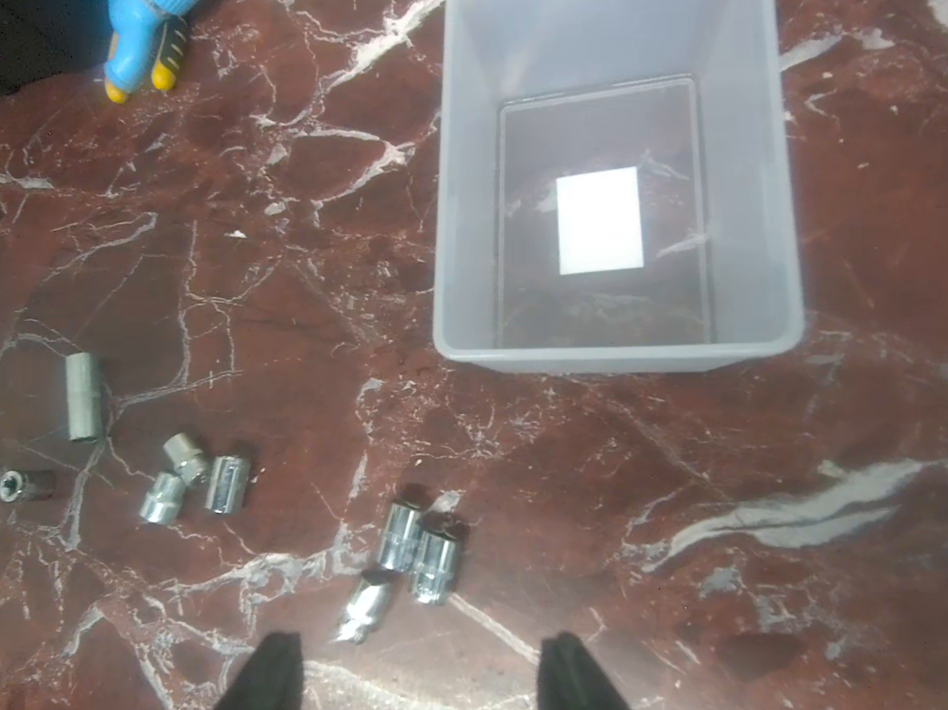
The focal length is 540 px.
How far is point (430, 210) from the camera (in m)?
0.277
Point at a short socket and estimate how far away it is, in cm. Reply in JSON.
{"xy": [166, 497], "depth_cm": 27.7}
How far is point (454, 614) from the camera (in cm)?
23.6
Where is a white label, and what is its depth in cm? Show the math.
Location: (601, 196)
Edges: (594, 172), (602, 271)
Span in pixels = sqrt((602 - 594)^2 + (271 - 172)^2) = 99 px
Actual span ≈ 4.5 cm
Distance = focal length * actual span / span in pixels = 540 * 4.5 / 99 = 24.5 cm
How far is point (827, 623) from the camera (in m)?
0.196
